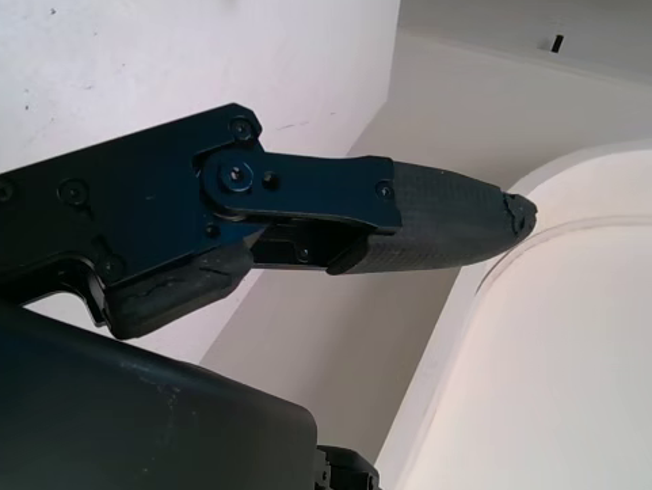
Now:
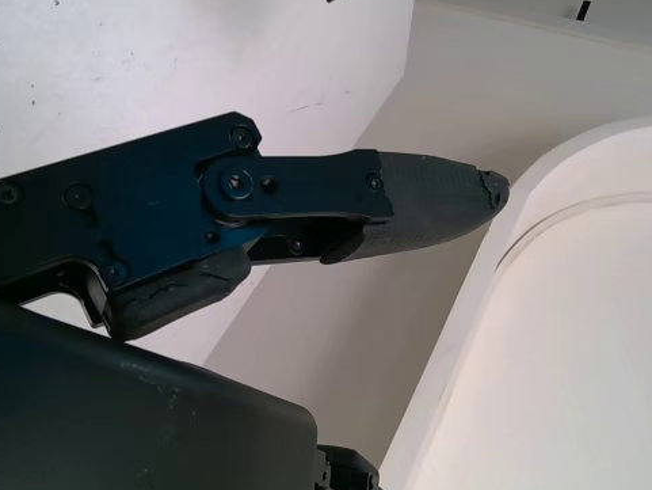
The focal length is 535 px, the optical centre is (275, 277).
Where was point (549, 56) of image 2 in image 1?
[526, 85]
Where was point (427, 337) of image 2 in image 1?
[411, 356]
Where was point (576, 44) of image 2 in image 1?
[552, 74]
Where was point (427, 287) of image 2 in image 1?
[411, 306]
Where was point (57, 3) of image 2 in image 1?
[54, 11]
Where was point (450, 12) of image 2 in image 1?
[431, 42]
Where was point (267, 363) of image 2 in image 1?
[252, 381]
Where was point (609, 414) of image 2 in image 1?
[590, 432]
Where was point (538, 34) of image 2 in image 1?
[516, 64]
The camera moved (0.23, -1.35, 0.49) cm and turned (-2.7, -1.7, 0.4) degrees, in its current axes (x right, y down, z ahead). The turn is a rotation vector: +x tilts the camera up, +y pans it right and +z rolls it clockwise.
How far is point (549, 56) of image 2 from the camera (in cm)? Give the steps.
In image 1: (526, 85)
Lens distortion: small
Corrected for the turn = (526, 85) rotated by (2.7, 1.7, -0.4) degrees = (549, 51)
Parallax in y = 51 − 56 = -5 px, too small to triangulate
Depth by eye ≈ 133.1 cm
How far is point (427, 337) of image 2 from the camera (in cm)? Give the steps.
In image 1: (411, 356)
Lens distortion: small
Corrected for the turn = (411, 356) rotated by (2.7, 1.7, -0.4) degrees = (428, 330)
Parallax in y = 330 − 337 = -7 px, too small to triangulate
Depth by eye ≈ 104.9 cm
